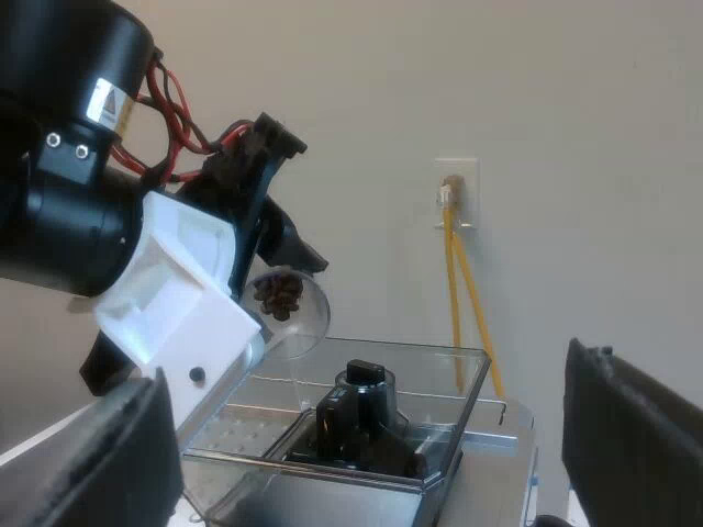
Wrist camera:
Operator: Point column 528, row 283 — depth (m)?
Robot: 1.07 meters
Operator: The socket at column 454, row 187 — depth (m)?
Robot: 1.07 meters
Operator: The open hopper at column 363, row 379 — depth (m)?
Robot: 0.37 meters
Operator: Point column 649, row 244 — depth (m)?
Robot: 1.00 meters
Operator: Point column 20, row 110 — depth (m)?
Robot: 0.25 meters
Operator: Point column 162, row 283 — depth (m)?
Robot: 0.27 meters
